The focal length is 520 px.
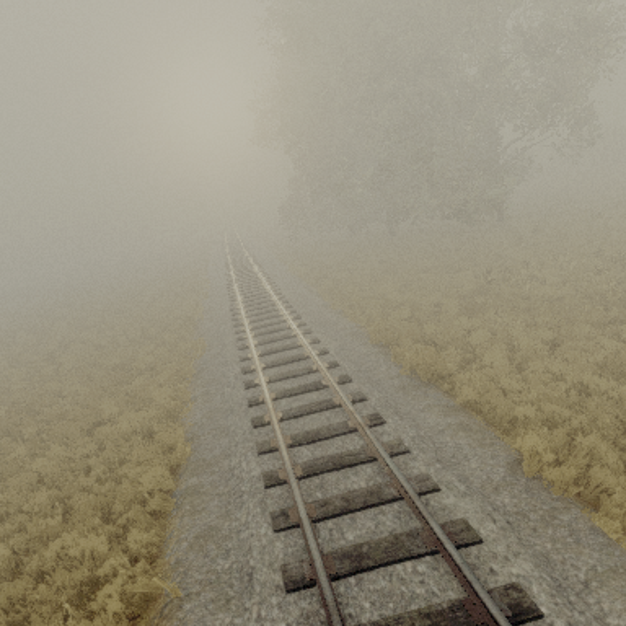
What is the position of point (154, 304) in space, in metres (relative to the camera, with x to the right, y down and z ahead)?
(-9.33, -0.46, 29.91)

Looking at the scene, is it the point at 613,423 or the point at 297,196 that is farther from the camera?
the point at 297,196

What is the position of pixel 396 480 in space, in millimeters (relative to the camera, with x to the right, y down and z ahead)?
(1256, 2557, 7837)

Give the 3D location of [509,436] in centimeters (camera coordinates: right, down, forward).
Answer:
(359, 231, 982)

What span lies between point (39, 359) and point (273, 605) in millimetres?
19810

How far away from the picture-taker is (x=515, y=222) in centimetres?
3227

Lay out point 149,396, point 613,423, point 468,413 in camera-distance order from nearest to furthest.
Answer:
point 613,423 < point 468,413 < point 149,396

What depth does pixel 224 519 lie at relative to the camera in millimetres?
7956

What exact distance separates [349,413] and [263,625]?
521 centimetres

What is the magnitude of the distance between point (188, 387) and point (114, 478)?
4.75 metres

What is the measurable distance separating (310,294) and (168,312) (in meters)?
7.39

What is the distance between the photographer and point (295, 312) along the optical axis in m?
20.1

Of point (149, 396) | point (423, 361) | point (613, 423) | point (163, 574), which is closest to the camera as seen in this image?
point (163, 574)

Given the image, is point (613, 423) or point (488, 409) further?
point (488, 409)

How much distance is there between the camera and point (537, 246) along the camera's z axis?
2379 cm

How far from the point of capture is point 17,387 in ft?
60.6

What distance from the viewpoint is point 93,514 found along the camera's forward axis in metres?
9.00

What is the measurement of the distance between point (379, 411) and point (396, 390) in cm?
138

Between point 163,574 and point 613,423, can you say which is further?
point 613,423

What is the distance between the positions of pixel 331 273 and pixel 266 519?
20.8 metres

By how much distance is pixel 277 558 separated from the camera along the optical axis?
6.63 m

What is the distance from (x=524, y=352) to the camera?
41.6 ft
